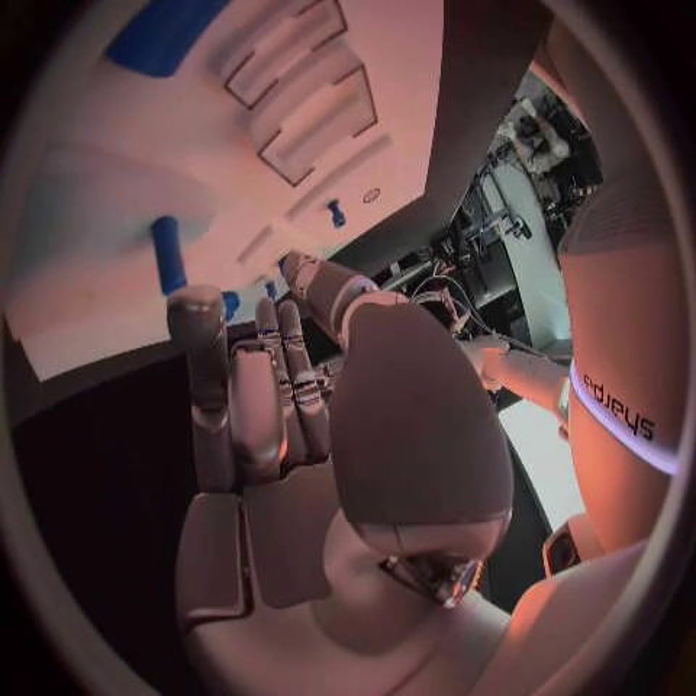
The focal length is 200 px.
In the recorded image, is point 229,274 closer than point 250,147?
No

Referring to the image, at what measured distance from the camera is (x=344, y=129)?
9.2 centimetres

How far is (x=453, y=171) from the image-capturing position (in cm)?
23.2

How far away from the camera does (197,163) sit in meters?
0.073

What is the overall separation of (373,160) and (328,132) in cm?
7.8

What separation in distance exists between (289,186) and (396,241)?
38.2cm

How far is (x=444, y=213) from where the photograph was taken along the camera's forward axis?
41.5 cm

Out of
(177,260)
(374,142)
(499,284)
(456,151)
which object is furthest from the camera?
(499,284)

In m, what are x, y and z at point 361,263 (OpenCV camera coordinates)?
(0.047, -0.171, 0.480)

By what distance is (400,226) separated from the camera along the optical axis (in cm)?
37.1

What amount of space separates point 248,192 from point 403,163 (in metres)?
0.163

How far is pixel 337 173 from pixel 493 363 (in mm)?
526

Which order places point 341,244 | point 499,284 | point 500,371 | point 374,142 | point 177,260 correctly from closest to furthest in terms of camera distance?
1. point 177,260
2. point 374,142
3. point 341,244
4. point 500,371
5. point 499,284

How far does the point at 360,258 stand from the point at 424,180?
0.228 m

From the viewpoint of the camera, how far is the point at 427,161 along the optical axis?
0.606 ft

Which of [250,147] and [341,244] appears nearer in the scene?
[250,147]

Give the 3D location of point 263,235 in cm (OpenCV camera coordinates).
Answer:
(-8.1, -9.0, 17.5)

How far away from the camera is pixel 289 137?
81 millimetres

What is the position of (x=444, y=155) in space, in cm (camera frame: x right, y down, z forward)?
(13.0, -19.7, 18.6)

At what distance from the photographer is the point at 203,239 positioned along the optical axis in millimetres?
127

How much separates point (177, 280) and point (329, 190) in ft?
0.461

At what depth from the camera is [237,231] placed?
147 mm

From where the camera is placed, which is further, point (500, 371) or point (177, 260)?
point (500, 371)
